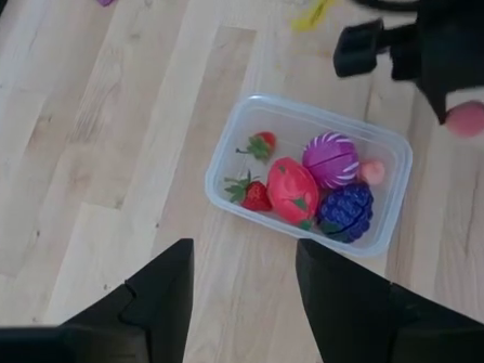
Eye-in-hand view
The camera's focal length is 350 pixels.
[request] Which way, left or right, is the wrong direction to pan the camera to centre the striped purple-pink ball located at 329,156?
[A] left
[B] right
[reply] A
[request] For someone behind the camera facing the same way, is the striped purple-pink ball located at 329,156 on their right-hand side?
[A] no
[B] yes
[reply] B
